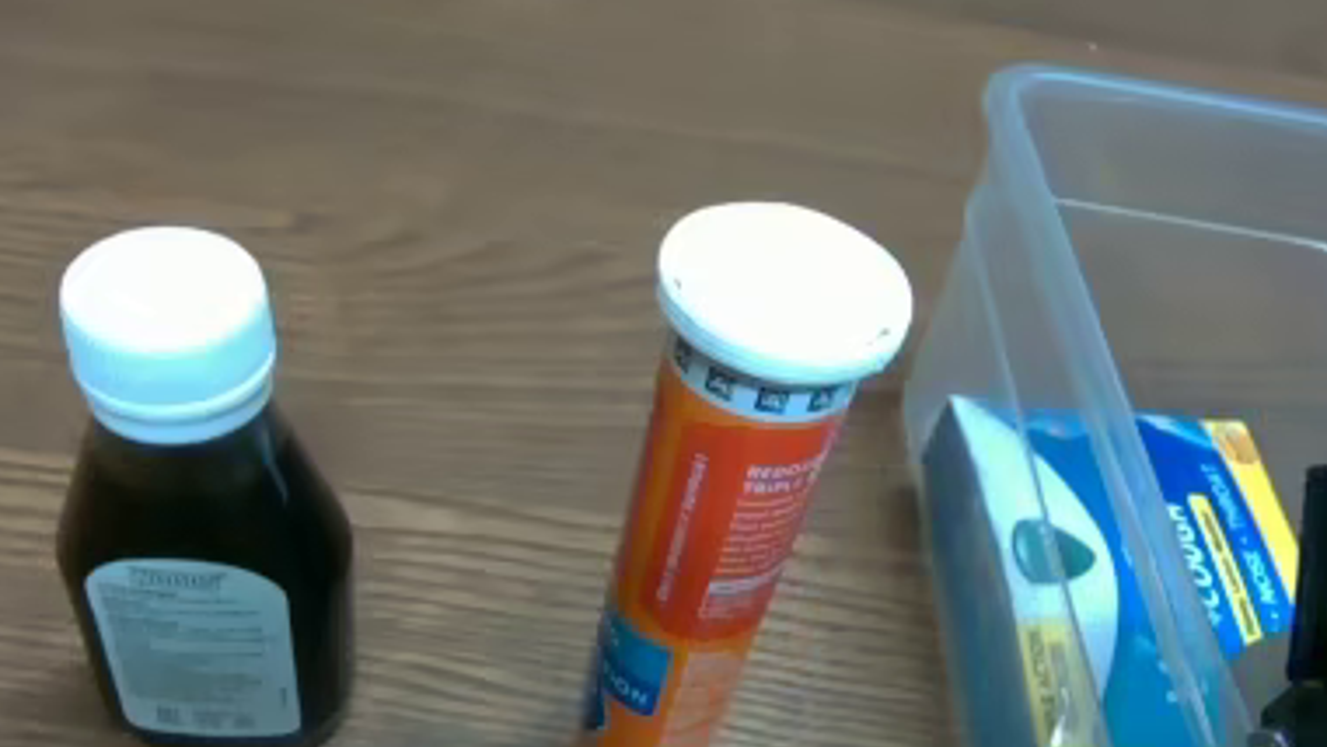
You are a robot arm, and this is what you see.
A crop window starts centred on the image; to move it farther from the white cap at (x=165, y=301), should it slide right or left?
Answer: right
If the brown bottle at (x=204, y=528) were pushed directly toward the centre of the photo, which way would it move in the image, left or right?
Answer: right
